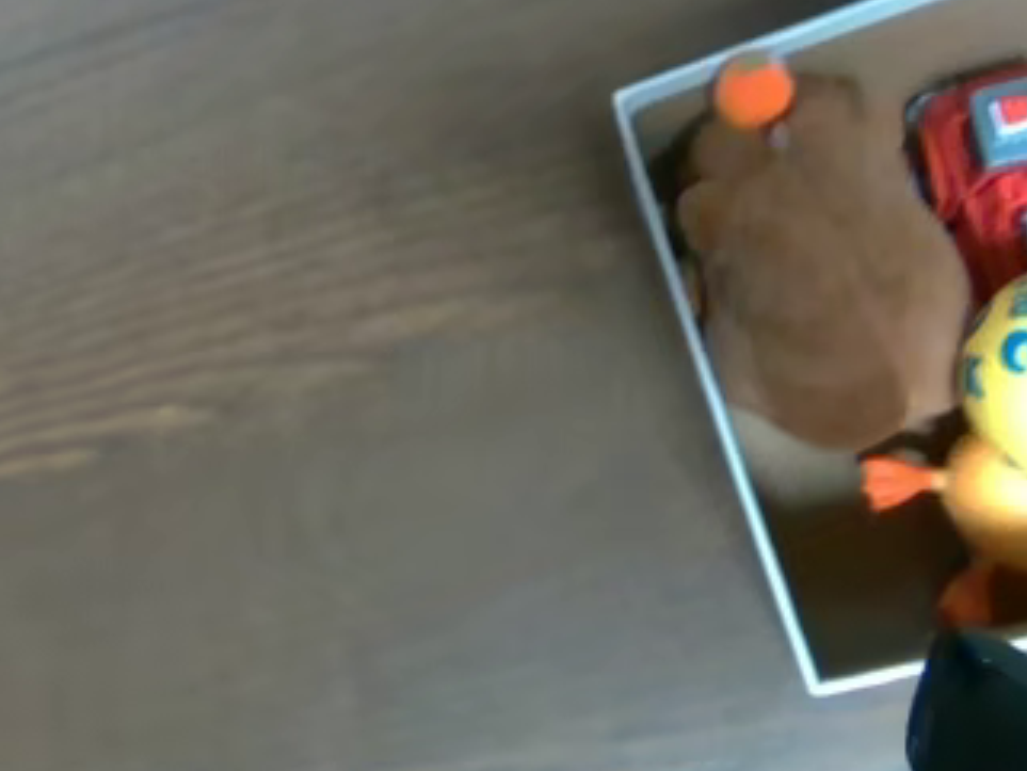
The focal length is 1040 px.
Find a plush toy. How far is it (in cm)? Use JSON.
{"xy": [811, 231], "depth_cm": 30.1}
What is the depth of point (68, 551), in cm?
45.8
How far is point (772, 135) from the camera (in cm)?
31.3
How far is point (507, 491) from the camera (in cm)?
40.6
